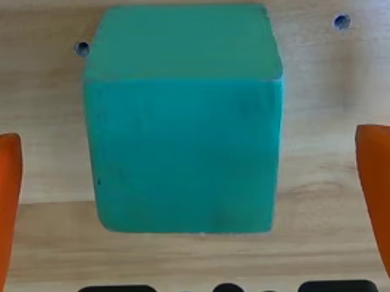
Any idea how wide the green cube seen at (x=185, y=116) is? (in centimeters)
3.9 cm.

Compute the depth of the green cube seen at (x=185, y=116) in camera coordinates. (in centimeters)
11.5 cm.

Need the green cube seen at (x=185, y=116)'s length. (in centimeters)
5.5 cm.

